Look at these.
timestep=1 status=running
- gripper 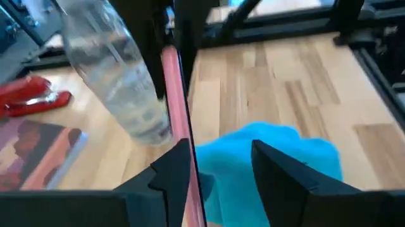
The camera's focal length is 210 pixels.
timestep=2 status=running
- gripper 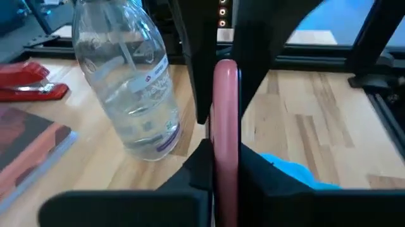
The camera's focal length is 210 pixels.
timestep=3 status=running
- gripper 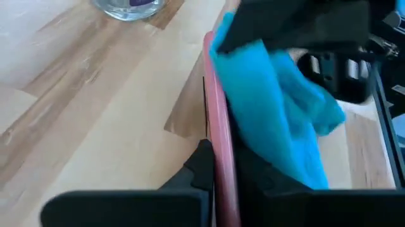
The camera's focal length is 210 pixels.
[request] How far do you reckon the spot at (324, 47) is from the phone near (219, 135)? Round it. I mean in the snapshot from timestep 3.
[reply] roughly 10 cm
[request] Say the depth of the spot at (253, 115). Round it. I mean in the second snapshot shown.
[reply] roughly 32 cm
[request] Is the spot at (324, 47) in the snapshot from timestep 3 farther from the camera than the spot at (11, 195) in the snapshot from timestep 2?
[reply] no
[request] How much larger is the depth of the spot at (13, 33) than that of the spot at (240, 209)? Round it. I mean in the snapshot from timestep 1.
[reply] roughly 266 cm
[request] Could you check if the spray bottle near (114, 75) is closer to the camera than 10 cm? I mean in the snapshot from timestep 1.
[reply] no
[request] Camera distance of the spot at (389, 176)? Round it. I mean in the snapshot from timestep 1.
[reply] roughly 22 cm
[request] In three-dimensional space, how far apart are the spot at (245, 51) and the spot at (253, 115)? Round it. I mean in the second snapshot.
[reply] roughly 22 cm
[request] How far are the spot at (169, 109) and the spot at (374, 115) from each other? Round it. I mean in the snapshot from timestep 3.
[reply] roughly 25 cm
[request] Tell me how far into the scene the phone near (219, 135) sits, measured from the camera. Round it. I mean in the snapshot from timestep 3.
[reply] roughly 10 cm
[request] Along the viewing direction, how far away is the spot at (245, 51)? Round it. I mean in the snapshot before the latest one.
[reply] roughly 11 cm
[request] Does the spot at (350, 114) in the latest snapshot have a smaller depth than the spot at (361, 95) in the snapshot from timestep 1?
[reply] yes
